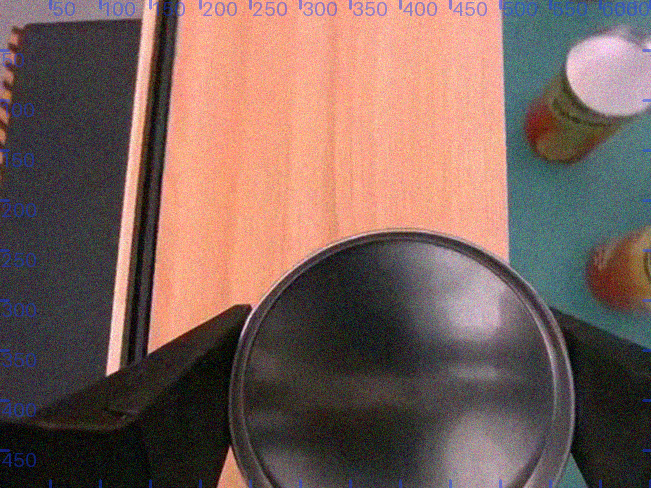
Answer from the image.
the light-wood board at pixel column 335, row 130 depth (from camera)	26 centimeters.
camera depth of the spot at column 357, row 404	9 centimeters.
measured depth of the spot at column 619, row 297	32 centimeters.
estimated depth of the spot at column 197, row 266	26 centimeters.
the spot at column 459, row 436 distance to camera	9 centimeters.
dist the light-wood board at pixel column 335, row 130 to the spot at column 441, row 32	8 centimeters.
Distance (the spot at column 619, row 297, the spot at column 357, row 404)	32 centimeters.
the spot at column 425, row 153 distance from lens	25 centimeters.
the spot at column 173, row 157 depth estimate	27 centimeters.
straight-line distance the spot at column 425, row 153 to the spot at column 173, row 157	14 centimeters.
